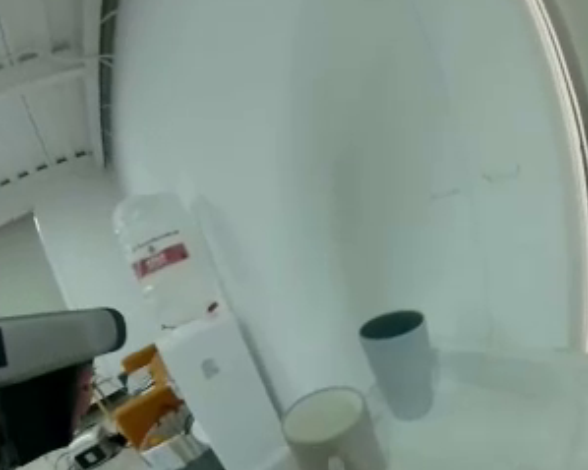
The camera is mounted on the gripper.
[request] Please report the distance between the lens and the surface at 512,465. Give it in inches.
[reply] ~6.5 inches
[request] the surface at 555,400 or the surface at 111,293 nearer to camera
[reply] The surface at 555,400
[request] Say the depth of the surface at 502,105. Give it in inches.
[reply] ~9.9 inches
[request] What depth does the camera see the surface at 553,352 at? Give it in inches.
[reply] ~8.9 inches
[request] Guess how far the surface at 559,443 is from the lens. Give it in inches.
[reply] ~6.1 inches
[request] Does the surface at 174,258 fall at a range of less than 20 inches from the camera?
[reply] No
[request] Determine the distance from the surface at 553,352 to the surface at 502,105. Give it in inches.
[reply] ~10.5 inches
